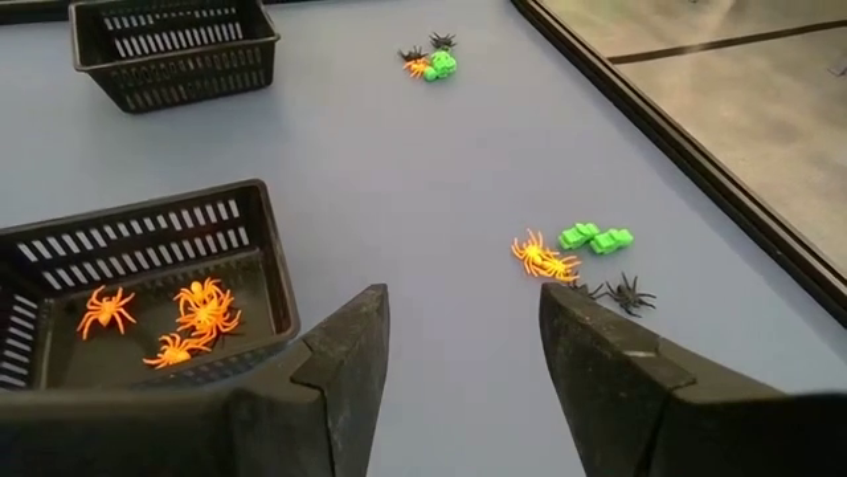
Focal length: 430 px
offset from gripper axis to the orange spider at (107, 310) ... Left: 198 mm, down: 75 mm.
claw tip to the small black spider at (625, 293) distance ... 236 mm.
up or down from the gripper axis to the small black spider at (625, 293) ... Down.
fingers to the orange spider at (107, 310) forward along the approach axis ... 125 mm.
